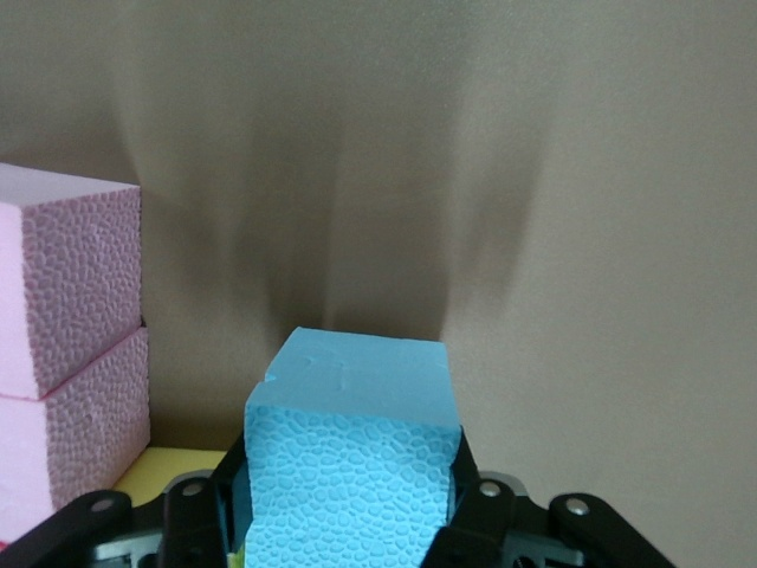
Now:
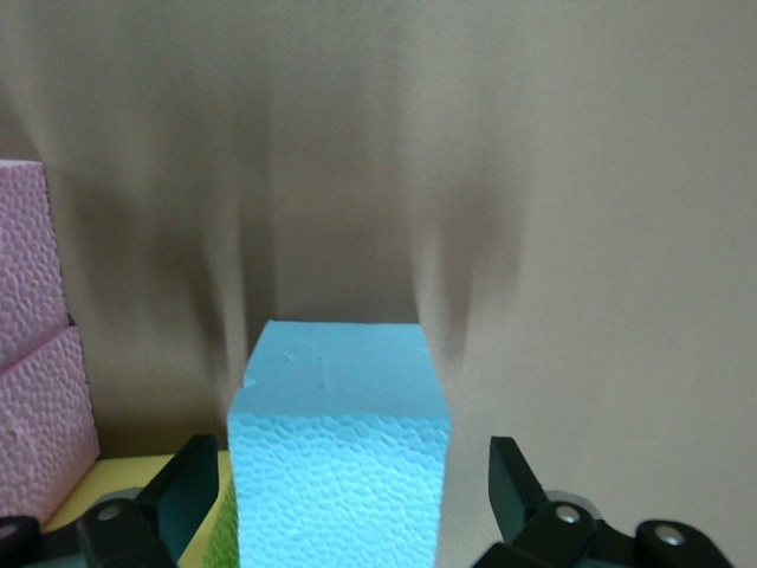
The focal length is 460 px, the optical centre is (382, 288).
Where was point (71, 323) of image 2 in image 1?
[142, 324]
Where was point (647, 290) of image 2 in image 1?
[669, 354]
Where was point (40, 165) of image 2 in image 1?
[138, 188]
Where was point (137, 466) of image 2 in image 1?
[181, 458]
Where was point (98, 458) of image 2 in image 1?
[148, 445]
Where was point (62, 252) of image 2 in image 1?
[143, 262]
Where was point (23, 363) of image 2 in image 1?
[104, 357]
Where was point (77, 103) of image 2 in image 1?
[176, 139]
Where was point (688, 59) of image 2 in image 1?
[727, 149]
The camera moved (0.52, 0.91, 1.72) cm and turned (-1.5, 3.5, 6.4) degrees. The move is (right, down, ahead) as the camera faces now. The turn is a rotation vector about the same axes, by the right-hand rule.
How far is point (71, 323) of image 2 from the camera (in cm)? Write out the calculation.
Same point in image 1: (142, 324)
Lens distortion: small
With the camera's turn undone = (142, 324) rotated by (1.5, -3.5, -6.4) degrees = (111, 342)
Disparity in x = 111 − 71 = 40 px
Pixels from centre = 111 − 382 = -271 px
Depth = (focal length × move right − pixels from centre × move ahead) / disparity = (460 × 0.52 − (-271) × 1.72) / 40 = (239.2 − (-466.12)) / 40 = 705.32 / 40 = 17.6 cm
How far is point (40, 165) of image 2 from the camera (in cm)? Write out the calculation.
Same point in image 1: (138, 188)
Lens distortion: small
With the camera's turn undone = (138, 188) rotated by (1.5, -3.5, -6.4) degrees = (88, 202)
Disparity in x = 88 − 40 = 48 px
Pixels from centre = 88 − 382 = -294 px
Depth = (focal length × move right − pixels from centre × move ahead) / disparity = (460 × 0.52 − (-294) × 1.72) / 48 = (239.2 − (-505.68)) / 48 = 744.88 / 48 = 15.5 cm
